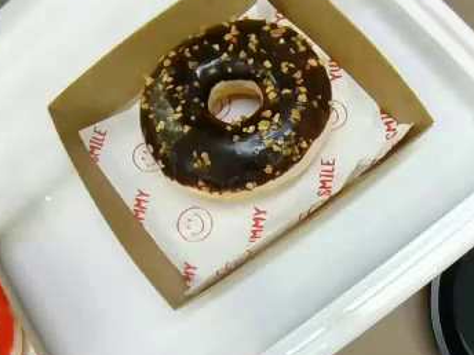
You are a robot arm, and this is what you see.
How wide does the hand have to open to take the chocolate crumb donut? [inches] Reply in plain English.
About 3.4 inches.
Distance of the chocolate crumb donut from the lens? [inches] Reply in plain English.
About 8.6 inches.
